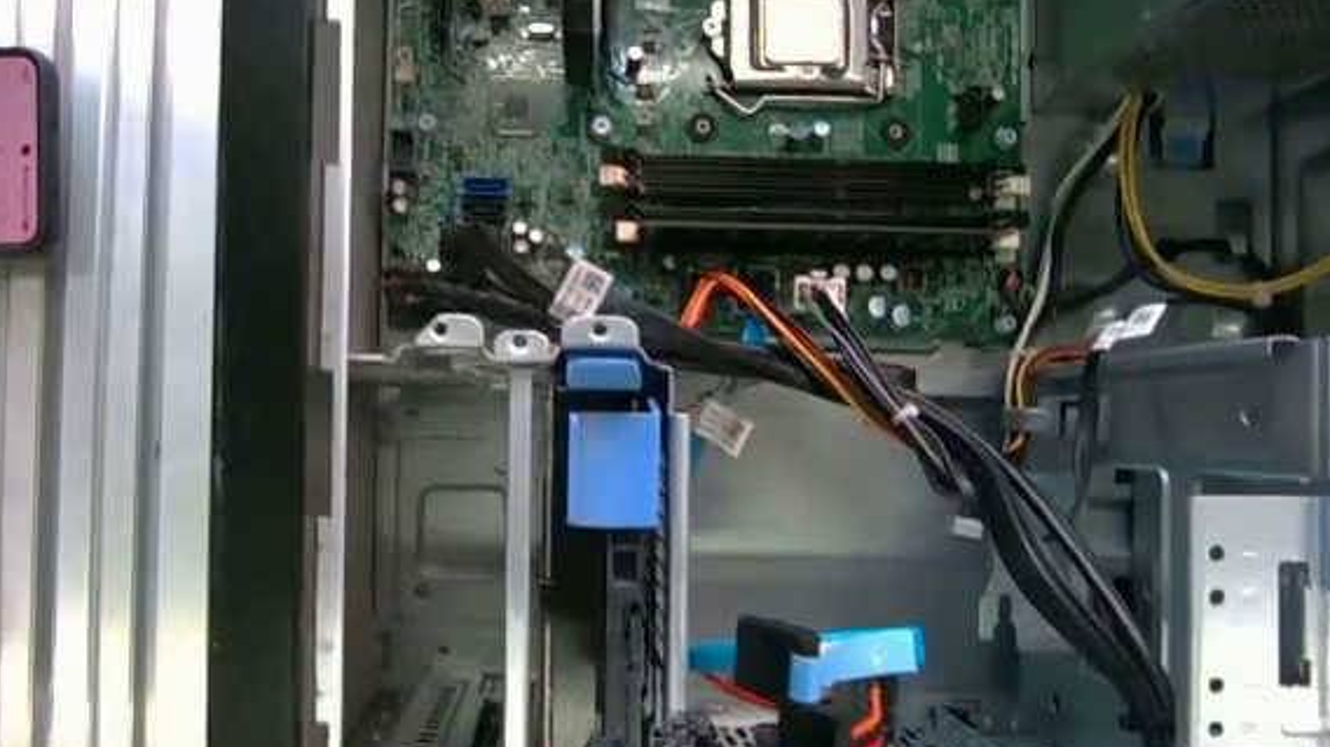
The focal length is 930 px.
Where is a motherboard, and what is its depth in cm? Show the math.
Position in the image: (684, 57)
Edge pixels: (392, 94), (1022, 94)
Size in the image = 1022 − 392 = 630 px
True size ≈ 24.4 cm
Depth = focal length × true size ÷ size in the image = 930 × 24.4 ÷ 630 = 36.0 cm
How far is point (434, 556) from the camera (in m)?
0.362
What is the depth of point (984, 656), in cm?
37.2
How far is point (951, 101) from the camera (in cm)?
35.7
